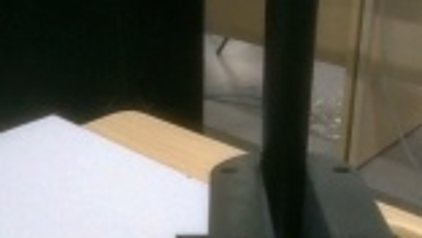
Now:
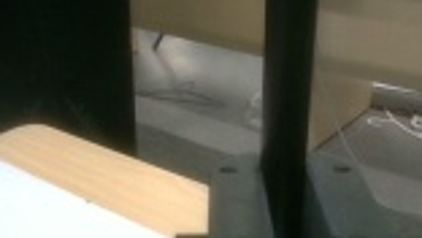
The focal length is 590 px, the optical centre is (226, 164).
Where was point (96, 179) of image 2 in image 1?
[190, 160]
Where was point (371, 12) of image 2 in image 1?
out of view
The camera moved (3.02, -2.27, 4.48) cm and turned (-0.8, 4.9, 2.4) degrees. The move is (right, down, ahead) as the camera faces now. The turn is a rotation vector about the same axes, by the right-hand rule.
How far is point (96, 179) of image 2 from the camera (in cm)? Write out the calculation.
Same point in image 1: (190, 160)
Lens distortion: small
Without the rotation = (190, 160) rotated by (0.8, -4.9, -2.4) degrees = (139, 154)
Disparity in x = 139 - 96 = 43 px
Pixels from centre = 139 - 226 = -87 px
Depth = (focal length * move right - pixels from centre * move ahead) / disparity = (590 * 3.02 - (-87) * 4.48) / 43 = (1781.8 - (-389.76)) / 43 = 2171.56 / 43 = 50.5 cm
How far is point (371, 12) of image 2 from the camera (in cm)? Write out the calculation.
Same point in image 1: out of view, so can't triangulate
Estimated depth ~ 143.1 cm
